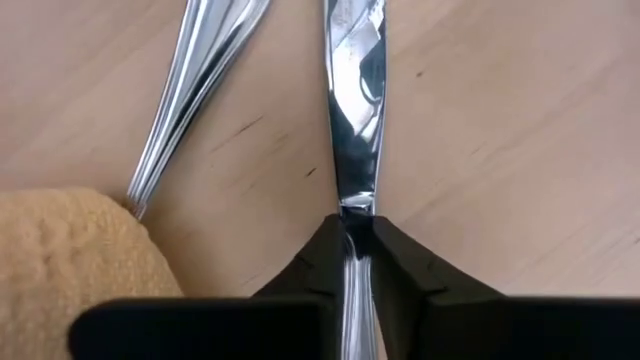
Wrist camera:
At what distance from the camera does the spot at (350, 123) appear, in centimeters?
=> Depth: 9.6 centimeters.
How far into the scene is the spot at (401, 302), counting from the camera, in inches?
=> It's about 2.8 inches away.
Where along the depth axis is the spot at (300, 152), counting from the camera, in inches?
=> Around 3.9 inches.
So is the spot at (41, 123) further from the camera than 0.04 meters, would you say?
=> Yes.
